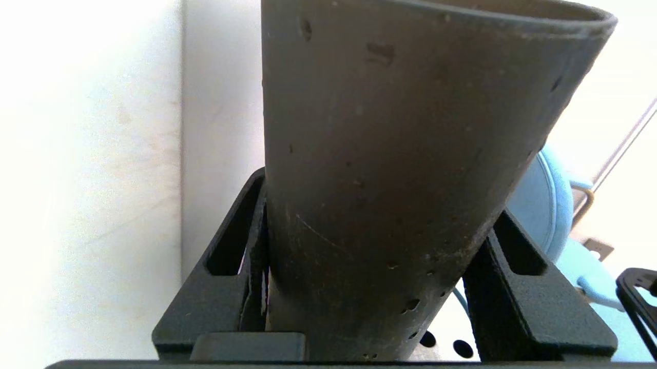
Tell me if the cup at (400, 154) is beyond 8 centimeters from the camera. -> No
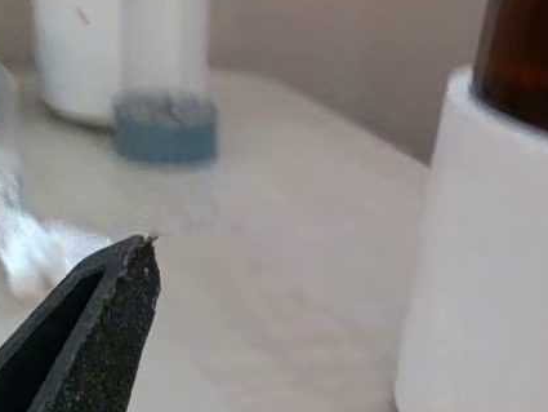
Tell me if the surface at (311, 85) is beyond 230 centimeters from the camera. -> No
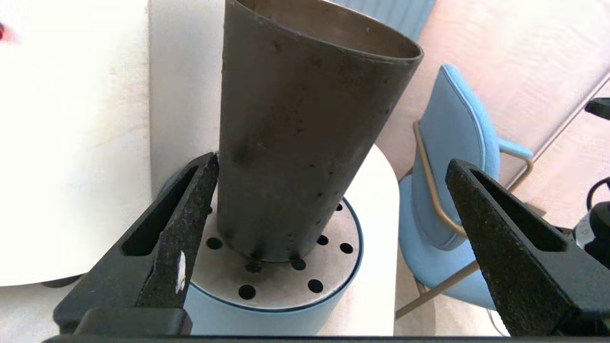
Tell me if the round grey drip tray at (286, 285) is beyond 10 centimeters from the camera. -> Yes
